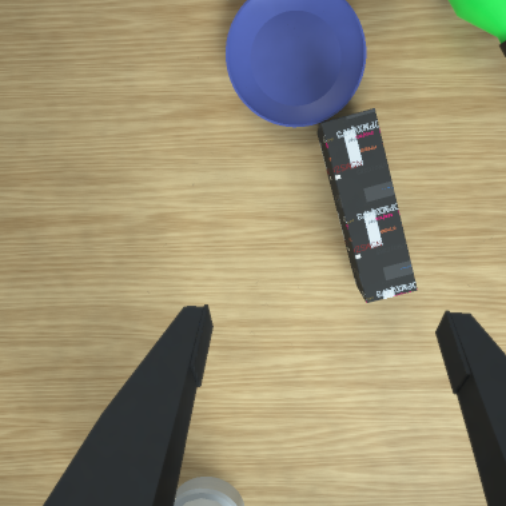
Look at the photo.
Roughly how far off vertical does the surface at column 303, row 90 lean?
~90 deg
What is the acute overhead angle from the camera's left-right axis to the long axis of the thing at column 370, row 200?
~74 deg
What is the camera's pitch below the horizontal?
~77 deg
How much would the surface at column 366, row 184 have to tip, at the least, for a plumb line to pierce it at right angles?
~0 deg
